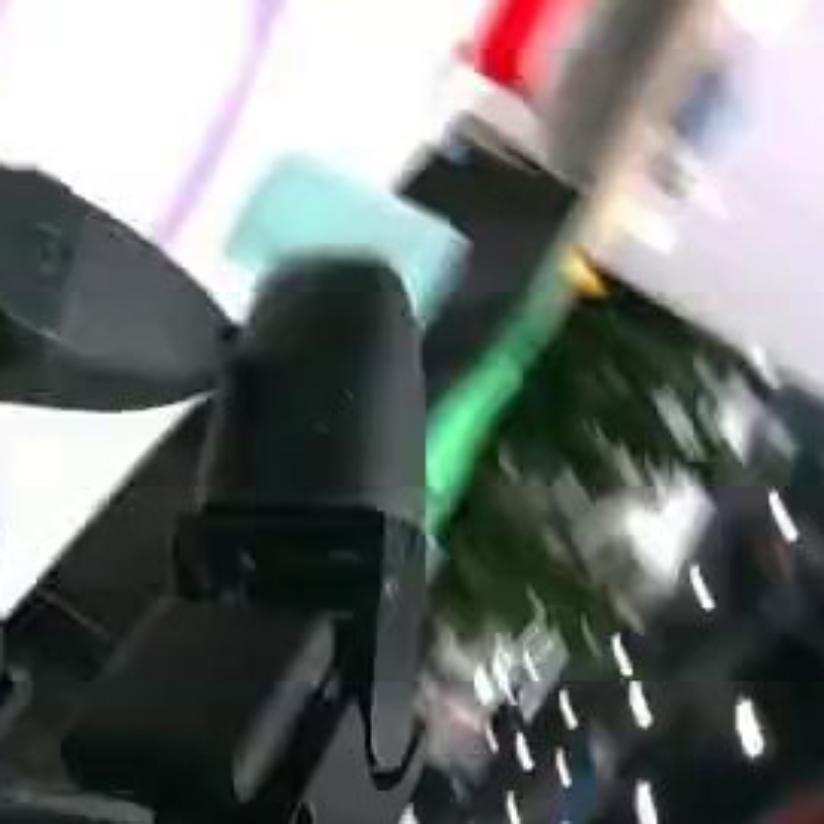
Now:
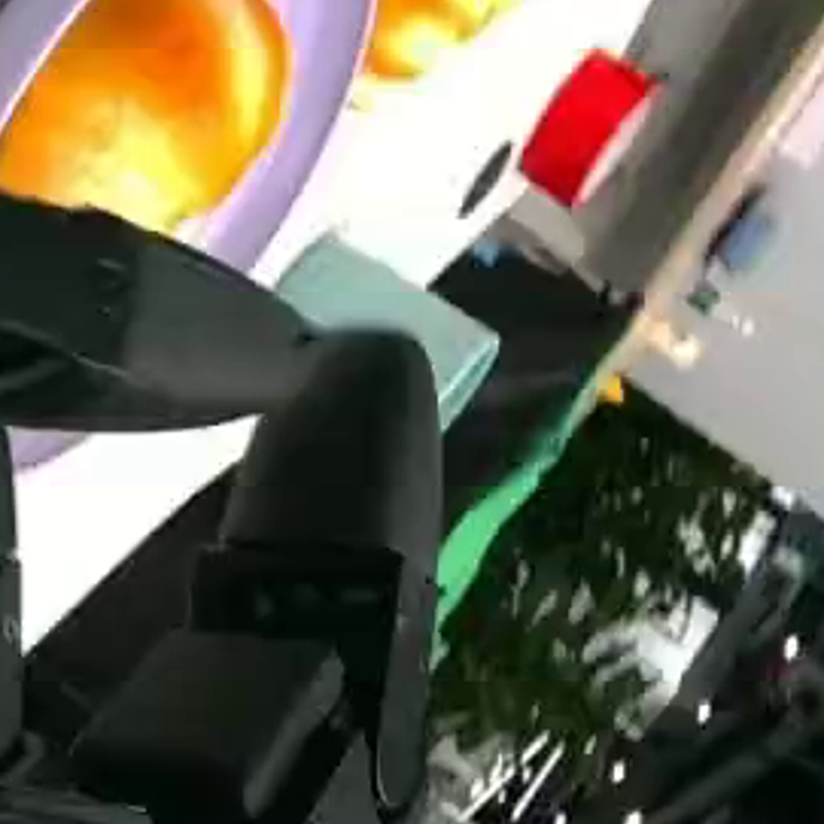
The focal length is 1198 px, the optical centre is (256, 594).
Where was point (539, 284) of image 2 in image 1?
[506, 178]
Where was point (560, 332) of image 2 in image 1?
[530, 226]
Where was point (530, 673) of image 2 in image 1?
[526, 570]
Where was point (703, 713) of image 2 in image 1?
[705, 599]
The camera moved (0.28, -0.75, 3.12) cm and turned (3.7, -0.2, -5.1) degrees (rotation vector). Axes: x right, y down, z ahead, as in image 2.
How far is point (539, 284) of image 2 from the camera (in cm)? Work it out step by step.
Match in image 1: (506, 178)
Lens distortion: small
With the camera's turn undone = (506, 178) rotated by (-3.7, 0.2, 5.1) degrees = (537, 286)
Disparity in x = 537 - 539 = -2 px, too small to triangulate
Depth ≈ 123.0 cm
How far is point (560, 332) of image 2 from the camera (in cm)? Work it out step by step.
Match in image 1: (530, 226)
Lens distortion: small
With the camera's turn undone = (530, 226) rotated by (-3.7, 0.2, 5.1) degrees = (557, 334)
Disparity in x = 557 - 560 = -3 px, too small to triangulate
Depth ≈ 120.7 cm
